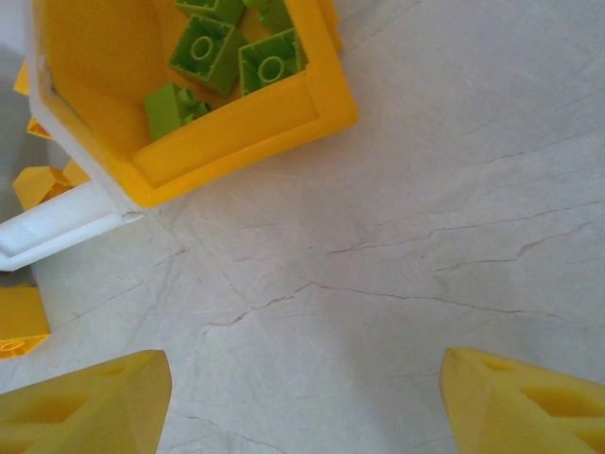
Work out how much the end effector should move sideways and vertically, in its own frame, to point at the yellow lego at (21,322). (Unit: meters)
You'd move 0.186 meters left and 0.091 meters down.

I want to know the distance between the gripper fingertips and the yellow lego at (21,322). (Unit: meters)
approx 0.241 meters

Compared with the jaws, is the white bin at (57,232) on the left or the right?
I'd say left.

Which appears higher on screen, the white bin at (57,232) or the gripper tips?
The white bin at (57,232) is higher in the image.

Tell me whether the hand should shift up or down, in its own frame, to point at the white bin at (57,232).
You'd move down.

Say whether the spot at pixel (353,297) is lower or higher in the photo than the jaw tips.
In the photo, the spot at pixel (353,297) appears higher than the jaw tips.

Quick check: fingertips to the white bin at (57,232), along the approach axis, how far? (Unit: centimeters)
11.7 centimeters from the fingertips.

